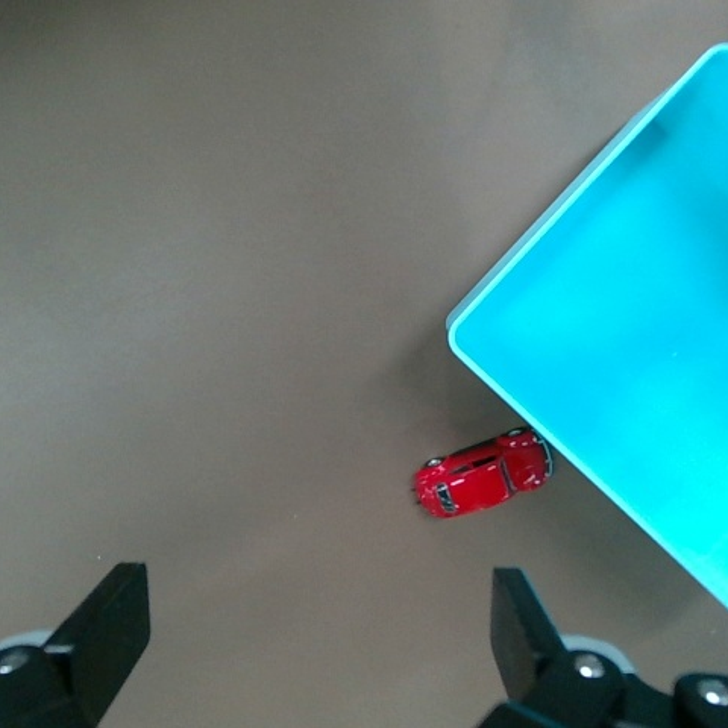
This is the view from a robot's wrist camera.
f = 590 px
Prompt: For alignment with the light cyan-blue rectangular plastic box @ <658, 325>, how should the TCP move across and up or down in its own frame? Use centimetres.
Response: 24.6 centimetres to the right, 5.7 centimetres up

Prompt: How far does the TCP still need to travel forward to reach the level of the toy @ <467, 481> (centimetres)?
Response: around 27.9 centimetres

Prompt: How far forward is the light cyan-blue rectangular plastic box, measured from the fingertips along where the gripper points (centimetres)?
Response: around 30.3 centimetres

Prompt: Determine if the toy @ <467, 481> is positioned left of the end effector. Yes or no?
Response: no

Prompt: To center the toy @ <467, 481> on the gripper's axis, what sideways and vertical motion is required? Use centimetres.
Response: 9.2 centimetres to the right, 6.1 centimetres down

